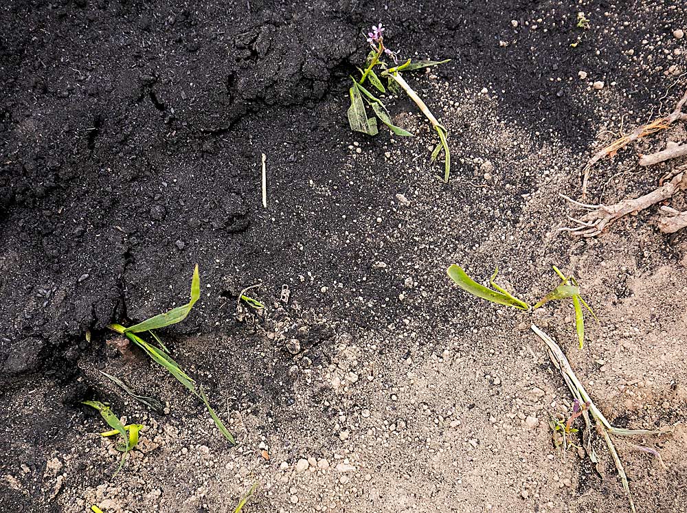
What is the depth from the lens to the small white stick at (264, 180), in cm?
36.0
